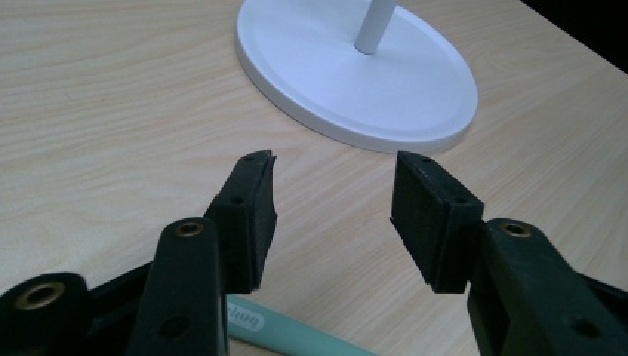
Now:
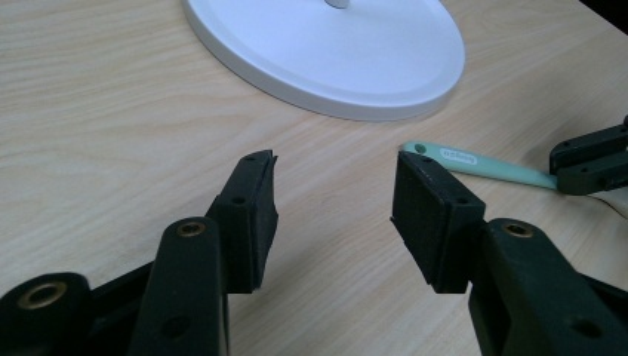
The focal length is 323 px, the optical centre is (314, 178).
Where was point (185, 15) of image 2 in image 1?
[240, 61]
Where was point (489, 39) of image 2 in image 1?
[498, 78]
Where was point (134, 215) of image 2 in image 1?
hidden
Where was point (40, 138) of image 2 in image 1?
[137, 168]
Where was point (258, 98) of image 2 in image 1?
[304, 134]
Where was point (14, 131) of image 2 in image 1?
[117, 162]
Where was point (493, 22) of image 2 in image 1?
[501, 63]
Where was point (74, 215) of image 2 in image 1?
hidden
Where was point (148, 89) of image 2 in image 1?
[216, 126]
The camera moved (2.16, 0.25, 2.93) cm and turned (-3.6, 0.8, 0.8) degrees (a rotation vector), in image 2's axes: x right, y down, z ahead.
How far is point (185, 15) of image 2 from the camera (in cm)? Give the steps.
Match in image 1: (240, 61)
Lens distortion: small
Corrected for the turn = (240, 61) rotated by (3.6, -0.8, -0.8) degrees = (231, 38)
Disparity in x = 231 - 185 = 46 px
Pixels from centre = 231 - 314 = -83 px
Depth = (focal length * move right - pixels from centre * move ahead) / disparity = (323 * 2.16 - (-83) * 2.93) / 46 = (697.68 - (-243.19)) / 46 = 940.87 / 46 = 20.5 cm
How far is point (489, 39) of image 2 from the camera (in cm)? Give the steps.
Match in image 1: (498, 78)
Lens distortion: small
Corrected for the turn = (498, 78) rotated by (3.6, -0.8, -0.8) degrees = (494, 54)
Disparity in y = 54 - 39 = 15 px
Pixels from centre = 54 - 178 = -124 px
Depth = (focal length * move down - pixels from centre * move ahead) / disparity = (323 * 0.25 - (-124) * 2.93) / 15 = (80.75 - (-363.32)) / 15 = 444.07 / 15 = 29.6 cm
